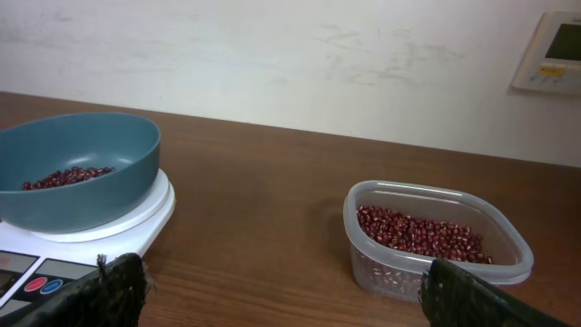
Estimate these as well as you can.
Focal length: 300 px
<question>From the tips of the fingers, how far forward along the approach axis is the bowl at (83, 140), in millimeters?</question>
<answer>266 mm</answer>
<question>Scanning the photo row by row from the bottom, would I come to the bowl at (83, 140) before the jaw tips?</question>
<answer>nope</answer>
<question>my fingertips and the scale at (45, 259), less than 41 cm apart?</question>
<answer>yep</answer>
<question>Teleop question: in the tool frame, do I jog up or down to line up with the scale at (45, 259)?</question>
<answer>down</answer>
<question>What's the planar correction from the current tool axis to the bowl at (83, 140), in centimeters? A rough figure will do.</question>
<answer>left by 25 cm and down by 5 cm</answer>
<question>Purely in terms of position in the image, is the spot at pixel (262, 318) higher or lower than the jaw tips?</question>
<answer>lower</answer>
